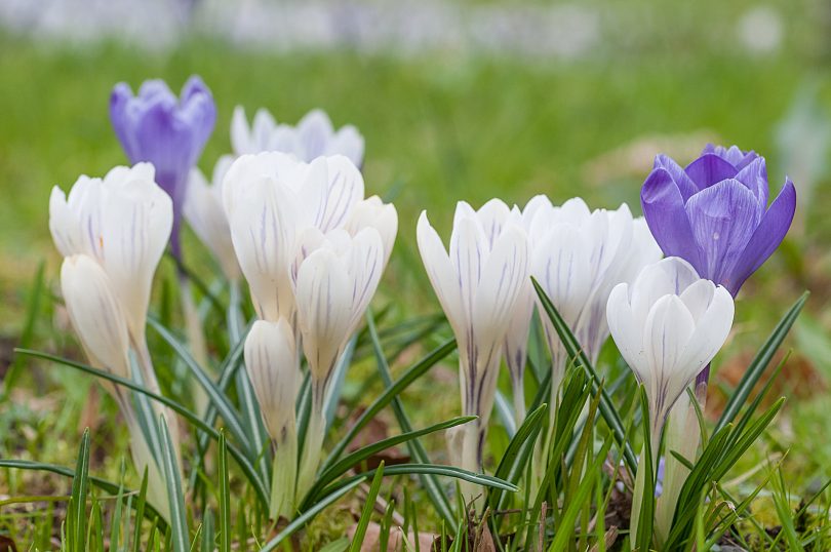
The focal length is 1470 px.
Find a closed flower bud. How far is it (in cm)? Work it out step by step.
Pixel: (95, 314)
Edge pixels: (72, 255), (121, 377)
Apparent size = sqrt((121 - 72)^2 + (377 - 255)^2) = 131 px
True size: about 3.8 cm
Depth = focal length * true size / apparent size = 1470 * 3.8 / 131 = 42.6 cm
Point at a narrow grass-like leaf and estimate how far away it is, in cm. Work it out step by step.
Pixel: (173, 406)
Edge pixels: (15, 349), (268, 495)
Apparent size = sqrt((268 - 15)^2 + (495 - 349)^2) = 292 px
True size: about 8.7 cm
Depth = focal length * true size / apparent size = 1470 * 8.7 / 292 = 43.8 cm
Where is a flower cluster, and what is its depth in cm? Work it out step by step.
Pixel: (347, 258)
Edge pixels: (60, 247), (731, 293)
Apparent size = sqrt((731 - 60)^2 + (293 - 247)^2) = 673 px
True size: about 19.2 cm
Depth = focal length * true size / apparent size = 1470 * 19.2 / 673 = 41.9 cm
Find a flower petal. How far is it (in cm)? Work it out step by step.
Pixel: (500, 288)
Edge pixels: (481, 353), (517, 226)
Apparent size = sqrt((517 - 481)^2 + (353 - 226)^2) = 132 px
True size: about 3.7 cm
Depth = focal length * true size / apparent size = 1470 * 3.7 / 132 = 41.2 cm
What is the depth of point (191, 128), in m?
0.500
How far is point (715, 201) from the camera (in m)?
0.389
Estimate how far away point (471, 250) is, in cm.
40.9
